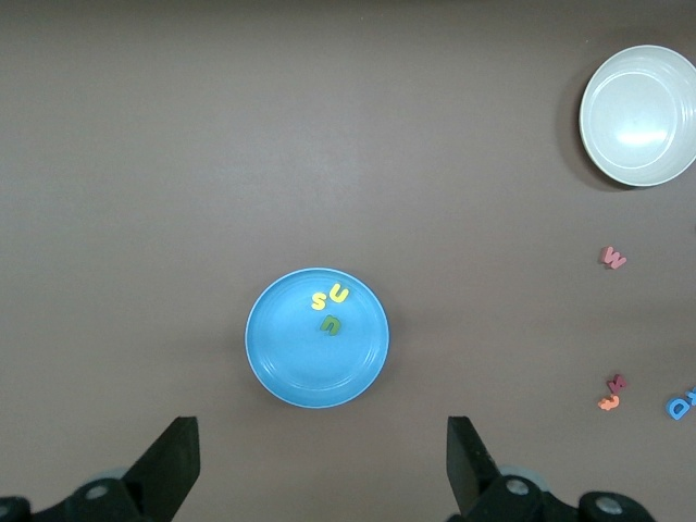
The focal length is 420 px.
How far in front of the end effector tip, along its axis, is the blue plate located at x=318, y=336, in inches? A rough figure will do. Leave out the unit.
17

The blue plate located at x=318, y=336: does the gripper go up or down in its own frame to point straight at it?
down

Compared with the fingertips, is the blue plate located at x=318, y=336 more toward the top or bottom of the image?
top

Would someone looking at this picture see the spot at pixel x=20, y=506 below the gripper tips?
yes

